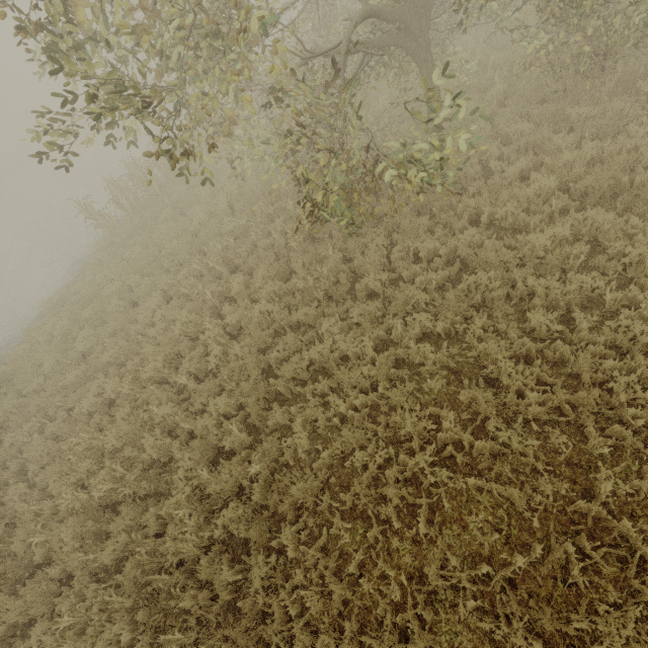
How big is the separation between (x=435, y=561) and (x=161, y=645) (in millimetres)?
4330

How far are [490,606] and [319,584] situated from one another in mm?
2146

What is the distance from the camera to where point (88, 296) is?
37.3 ft

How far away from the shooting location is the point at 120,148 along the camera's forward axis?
2564 cm

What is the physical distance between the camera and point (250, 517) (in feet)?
17.5

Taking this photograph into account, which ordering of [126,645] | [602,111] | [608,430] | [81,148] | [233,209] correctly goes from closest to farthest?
[608,430] < [126,645] < [602,111] < [233,209] < [81,148]

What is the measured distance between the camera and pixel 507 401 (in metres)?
4.60

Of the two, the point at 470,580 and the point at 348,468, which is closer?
the point at 470,580

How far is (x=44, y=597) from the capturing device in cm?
564

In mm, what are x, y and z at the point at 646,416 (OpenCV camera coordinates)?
(4024, 1156, 4043)

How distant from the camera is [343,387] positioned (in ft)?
18.9

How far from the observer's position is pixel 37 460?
7910 millimetres

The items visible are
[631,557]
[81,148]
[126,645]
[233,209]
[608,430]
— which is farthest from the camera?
[81,148]

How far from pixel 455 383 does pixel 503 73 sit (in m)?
9.02

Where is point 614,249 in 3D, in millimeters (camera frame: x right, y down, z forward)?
(4742, -1217, 5297)

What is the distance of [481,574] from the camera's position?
3916 millimetres

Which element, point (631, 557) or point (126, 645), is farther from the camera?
point (126, 645)

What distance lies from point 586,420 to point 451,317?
2.34 metres

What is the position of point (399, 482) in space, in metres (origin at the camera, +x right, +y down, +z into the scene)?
(1.12, 2.35, 4.81)

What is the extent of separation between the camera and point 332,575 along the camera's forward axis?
4.45 meters

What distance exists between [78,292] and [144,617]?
1174 cm

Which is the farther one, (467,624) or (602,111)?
(602,111)
